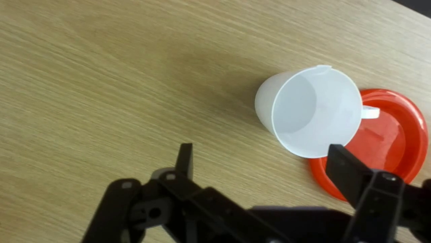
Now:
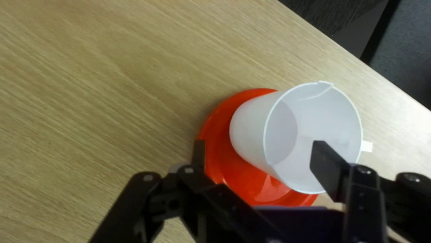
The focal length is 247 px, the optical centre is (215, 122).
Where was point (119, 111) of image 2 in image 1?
[247, 136]
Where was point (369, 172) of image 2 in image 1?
on the gripper
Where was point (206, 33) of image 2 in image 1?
[310, 53]
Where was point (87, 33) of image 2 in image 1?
[212, 78]
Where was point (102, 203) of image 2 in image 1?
[247, 202]
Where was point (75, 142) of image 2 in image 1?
[221, 164]
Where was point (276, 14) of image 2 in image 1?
[379, 13]
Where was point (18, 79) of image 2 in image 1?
[172, 126]
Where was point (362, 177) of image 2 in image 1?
on the gripper
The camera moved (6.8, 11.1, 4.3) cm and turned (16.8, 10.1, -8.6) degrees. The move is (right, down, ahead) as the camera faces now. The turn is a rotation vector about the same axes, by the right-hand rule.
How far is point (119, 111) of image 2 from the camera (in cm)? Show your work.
Same point in image 1: (247, 136)
Lens distortion: small
With the camera's turn undone = (247, 136) rotated by (-16.8, -10.1, 8.6) degrees = (195, 213)
Shift in y = 213 - 111 = 102 px
Pixels from centre = 213 - 122 = 91 px
Depth = (focal length * move down - pixels from centre * move ahead) / shift = (247 * 11.1 - 91 * 4.3) / 102 = (2741.7 - 391.3) / 102 = 2350.4 / 102 = 23.0 cm
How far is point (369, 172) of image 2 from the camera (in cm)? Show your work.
Same point in image 1: it moves with the camera, so can't triangulate
Estimated depth: about 11.9 cm
